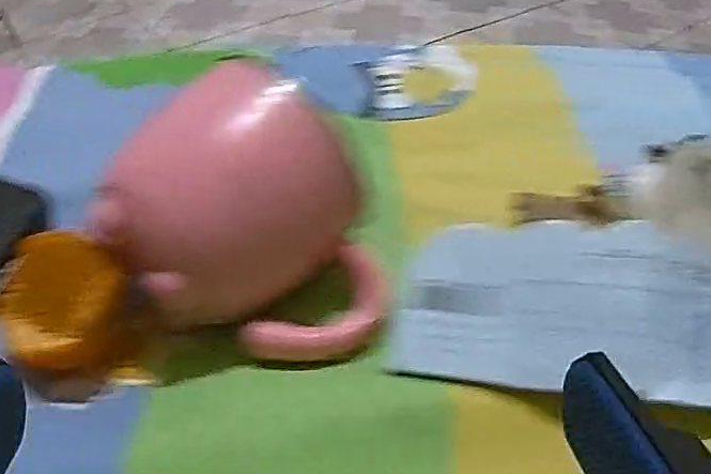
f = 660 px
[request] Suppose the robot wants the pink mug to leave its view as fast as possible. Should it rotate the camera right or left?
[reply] Right
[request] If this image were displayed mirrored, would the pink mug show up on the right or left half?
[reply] Right
